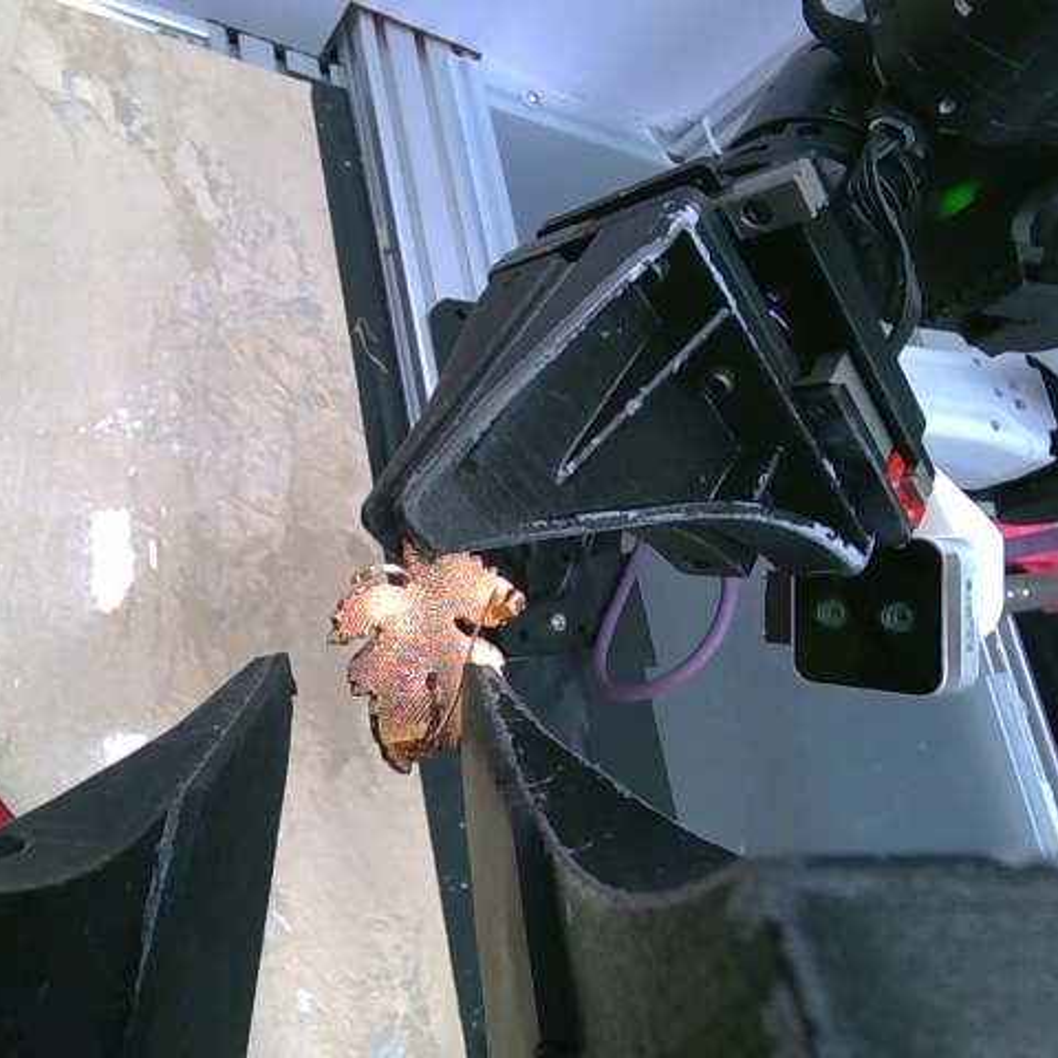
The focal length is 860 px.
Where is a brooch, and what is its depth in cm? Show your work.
Pixel: (422, 653)
Endpoints: (370, 720), (468, 554)
Size in pixels = √((468 − 370)² + (720 − 554)²) = 193 px
Actual size ≈ 3.5 cm
Depth = focal length × actual size ÷ size in pixels = 860 × 3.5 ÷ 193 = 15.6 cm
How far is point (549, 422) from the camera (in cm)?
16.3
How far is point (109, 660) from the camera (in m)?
0.34
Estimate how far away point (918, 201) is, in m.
0.22
